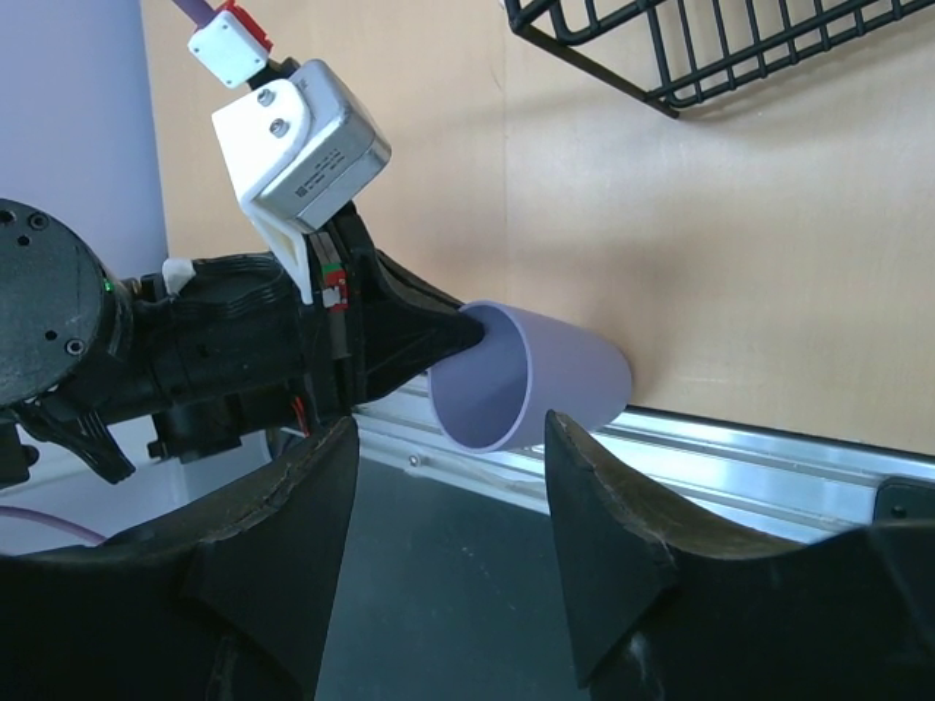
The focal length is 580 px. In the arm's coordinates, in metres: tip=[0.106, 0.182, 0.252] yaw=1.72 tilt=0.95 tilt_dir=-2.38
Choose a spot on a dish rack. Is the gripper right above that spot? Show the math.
Dish rack: pixel (804, 29)
Spot straight below the gripper: (718, 341)
Gap right in the image ≈ 0.044 m
Gap up in the image ≈ 0.142 m
Image right, in the arm's axes = (cos(yaw), sin(yaw)) = (cos(1.72), sin(1.72)) = (-0.149, 0.989)
Image up, in the arm's axes = (-sin(yaw), cos(yaw)) = (-0.989, -0.149)
Move = gap right × image right + gap up × image up = 0.044 × (-0.149, 0.989) + 0.142 × (-0.989, -0.149) = (-0.147, 0.022) m
Target = tip + move = (0.106, 0.182) + (-0.147, 0.022) = (-0.041, 0.204) m
Distance to move = √((-0.147)² + 0.022²) = 0.149 m
Lined up (within 0.02 m)? 0.149 ≥ 0.02, so no
